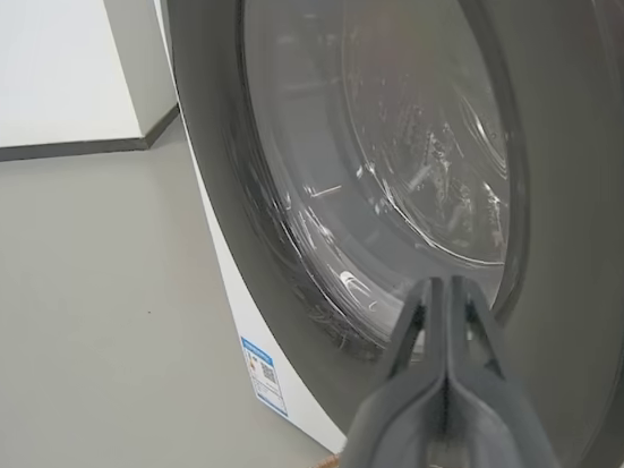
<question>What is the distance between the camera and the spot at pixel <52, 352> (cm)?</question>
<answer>The spot at pixel <52, 352> sits about 97.0 cm away.</answer>
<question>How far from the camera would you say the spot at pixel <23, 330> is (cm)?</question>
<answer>Depth: 103.6 cm.</answer>
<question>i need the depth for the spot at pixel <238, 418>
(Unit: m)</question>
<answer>0.788 m, roughly.</answer>
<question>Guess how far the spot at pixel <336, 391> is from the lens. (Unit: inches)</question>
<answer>About 19.0 in from the camera.</answer>
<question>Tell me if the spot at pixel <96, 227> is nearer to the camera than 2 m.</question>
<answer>yes</answer>
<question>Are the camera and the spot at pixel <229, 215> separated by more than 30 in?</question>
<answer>no</answer>
